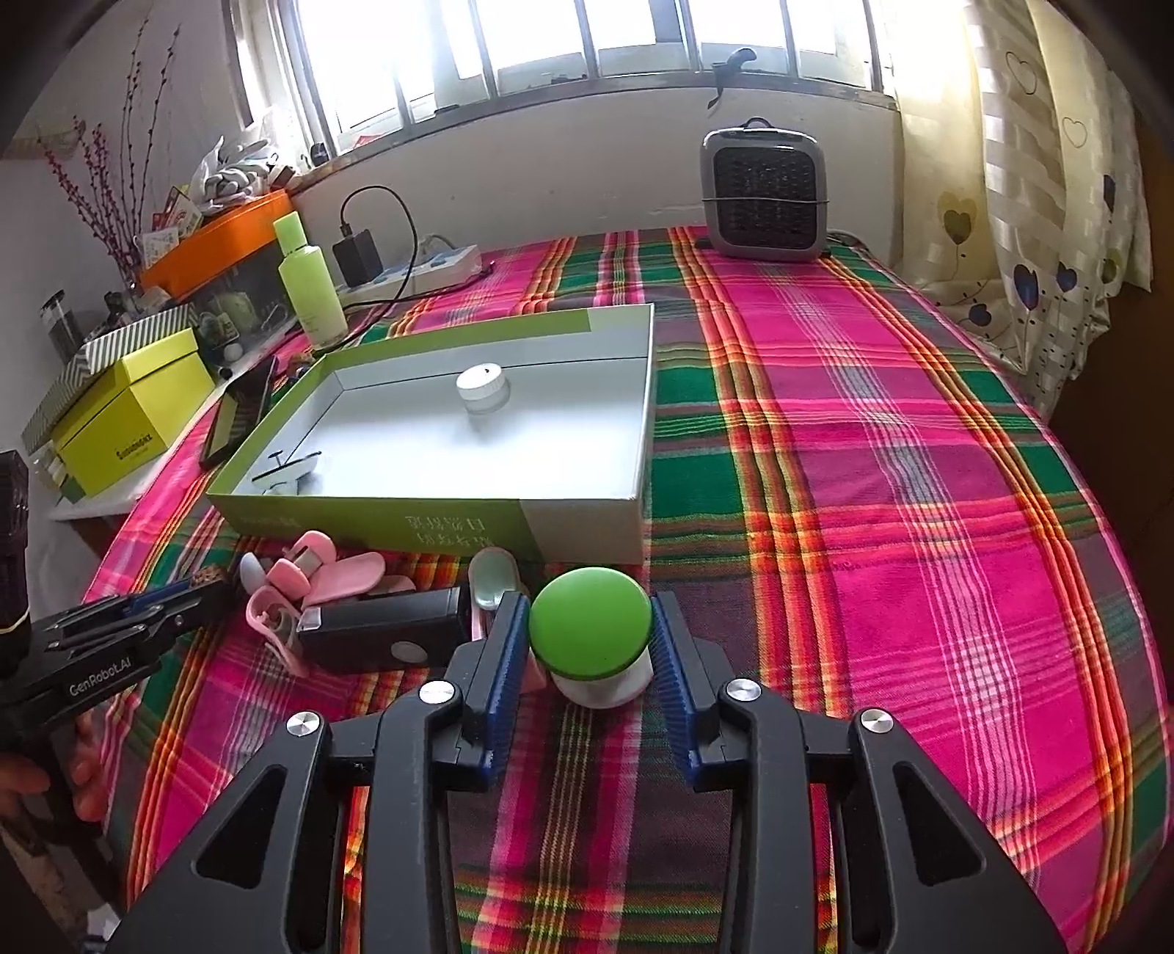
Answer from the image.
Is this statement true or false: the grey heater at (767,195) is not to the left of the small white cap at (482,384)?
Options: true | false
true
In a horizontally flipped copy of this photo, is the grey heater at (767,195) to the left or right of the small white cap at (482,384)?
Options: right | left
left
